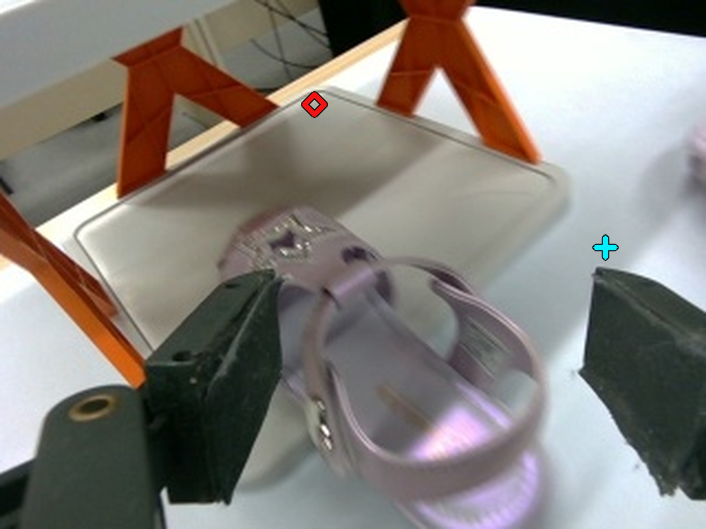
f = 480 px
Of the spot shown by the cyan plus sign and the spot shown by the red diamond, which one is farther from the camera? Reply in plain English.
The spot shown by the red diamond, I'd say.
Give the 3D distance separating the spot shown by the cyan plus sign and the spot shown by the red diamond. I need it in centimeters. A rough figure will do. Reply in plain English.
My estimate is 27 centimeters.
